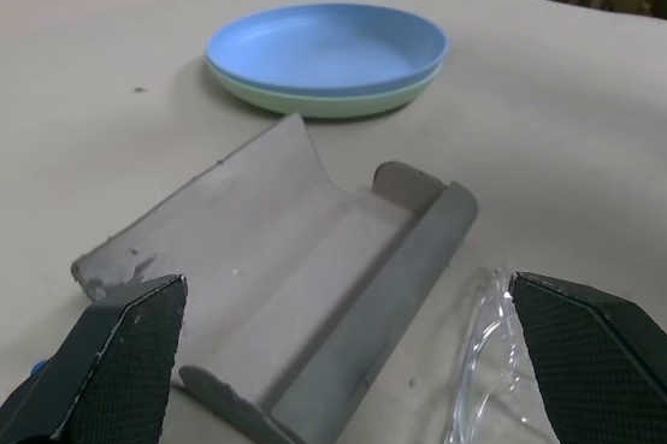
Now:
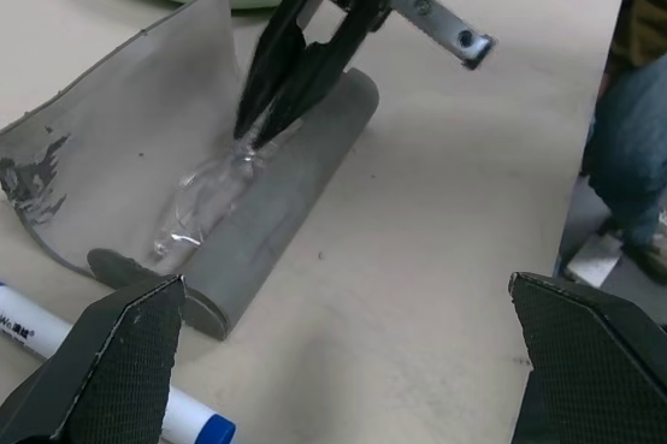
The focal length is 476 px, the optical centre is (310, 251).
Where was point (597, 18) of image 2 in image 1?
out of view
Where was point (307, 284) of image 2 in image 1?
[397, 416]
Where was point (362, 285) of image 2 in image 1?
[458, 422]
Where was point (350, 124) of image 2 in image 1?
[446, 242]
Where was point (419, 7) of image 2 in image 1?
moved
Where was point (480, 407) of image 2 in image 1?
out of view
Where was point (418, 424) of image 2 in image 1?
out of view
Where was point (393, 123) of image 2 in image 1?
[491, 235]
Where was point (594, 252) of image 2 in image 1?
out of view
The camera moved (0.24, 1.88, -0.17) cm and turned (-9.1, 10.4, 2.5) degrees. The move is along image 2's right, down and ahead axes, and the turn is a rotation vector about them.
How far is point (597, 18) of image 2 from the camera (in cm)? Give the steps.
Match in image 1: out of view, so can't triangulate
Depth by eye ≈ 39.1 cm
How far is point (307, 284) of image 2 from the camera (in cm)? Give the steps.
Match in image 1: (397, 416)
Lens distortion: small
With the camera's turn undone = (397, 416) rotated by (9.1, -10.4, -2.5) degrees = (313, 331)
Disparity in y = 331 - 284 = 47 px
Pixels from centre = 331 - 251 = 80 px
Depth = (focal length · move down - pixels from centre · move ahead) / disparity = (476 · 1.88 - 80 · (-0.17)) / 47 = (894.88 - (-13.6)) / 47 = 908.48 / 47 = 19.3 cm
